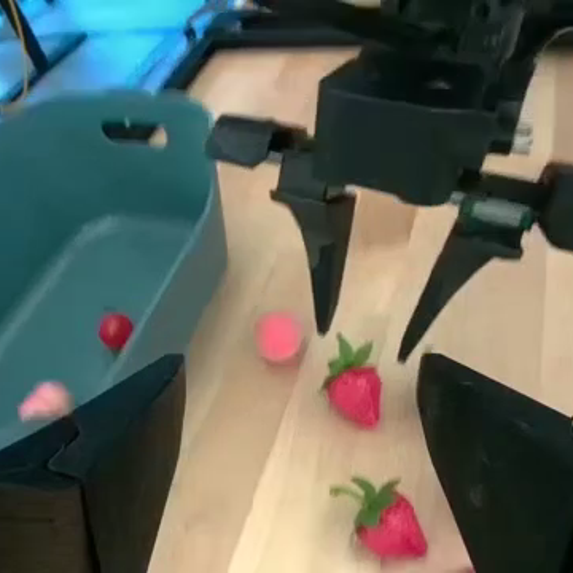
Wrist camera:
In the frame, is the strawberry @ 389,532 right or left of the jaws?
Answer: Right
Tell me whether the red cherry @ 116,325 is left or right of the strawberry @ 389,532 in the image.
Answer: Left
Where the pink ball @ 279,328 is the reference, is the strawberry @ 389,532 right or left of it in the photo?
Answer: Right
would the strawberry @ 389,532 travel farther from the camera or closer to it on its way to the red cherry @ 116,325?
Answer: Farther
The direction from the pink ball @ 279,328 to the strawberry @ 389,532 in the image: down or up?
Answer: Down
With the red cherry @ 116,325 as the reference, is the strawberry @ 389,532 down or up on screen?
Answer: Down
